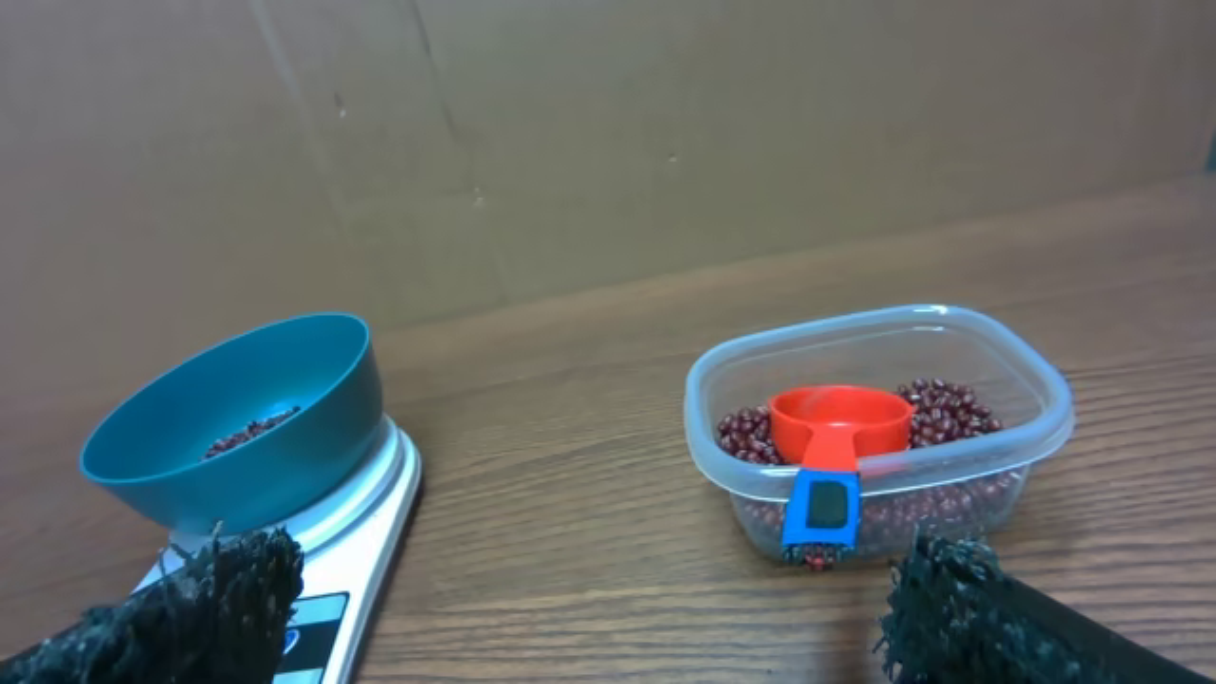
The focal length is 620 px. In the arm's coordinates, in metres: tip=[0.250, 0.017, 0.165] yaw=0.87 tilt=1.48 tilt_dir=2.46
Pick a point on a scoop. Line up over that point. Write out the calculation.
Scoop: at (842, 434)
Where the gripper would land: below the image
Error right in the image ≈ 0.079 m
Error up in the image ≈ 0.141 m
Image right, in the arm's axes = (cos(yaw), sin(yaw)) = (cos(0.87), sin(0.87)) = (0.645, 0.764)
Image up, in the arm's axes = (-sin(yaw), cos(yaw)) = (-0.764, 0.645)
Move = error right × image right + error up × image up = 0.079 × (0.645, 0.764) + 0.141 × (-0.764, 0.645) = (-0.057, 0.151) m
Goal = tip + move = (0.250, 0.017) + (-0.057, 0.151) = (0.193, 0.168) m
Length of the move = √((-0.057)² + 0.151²) = 0.161 m
Lined up before moving (within 0.02 m)? 0.161 ≥ 0.02, so no
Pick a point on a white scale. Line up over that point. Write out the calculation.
White scale: at (348, 529)
Where the gripper would land: below the image
Error right in the image ≈ -0.186 m
Error up in the image ≈ 0.186 m
Image right, in the arm's axes = (cos(yaw), sin(yaw)) = (cos(0.87), sin(0.87)) = (0.645, 0.764)
Image up, in the arm's axes = (-sin(yaw), cos(yaw)) = (-0.764, 0.645)
Move = error right × image right + error up × image up = -0.186 × (0.645, 0.764) + 0.186 × (-0.764, 0.645) = (-0.262, -0.022) m
Goal = tip + move = (0.250, 0.017) + (-0.262, -0.022) = (-0.012, -0.005) m
Length of the move = √((-0.262)² + (-0.022)²) = 0.263 m
Lined up before moving (within 0.02 m)? 0.263 ≥ 0.02, so no
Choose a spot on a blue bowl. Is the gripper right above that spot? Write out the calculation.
Blue bowl: at (293, 363)
Where the gripper would land: below the image
Error right in the image ≈ -0.256 m
Error up in the image ≈ 0.313 m
Image right, in the arm's axes = (cos(yaw), sin(yaw)) = (cos(0.87), sin(0.87)) = (0.645, 0.764)
Image up, in the arm's axes = (-sin(yaw), cos(yaw)) = (-0.764, 0.645)
Move = error right × image right + error up × image up = -0.256 × (0.645, 0.764) + 0.313 × (-0.764, 0.645) = (-0.404, 0.006) m
Goal = tip + move = (0.250, 0.017) + (-0.404, 0.006) = (-0.154, 0.023) m
Length of the move = √((-0.404)² + 0.006²) = 0.404 m
Lined up (within 0.02 m)? 0.404 ≥ 0.02, so no
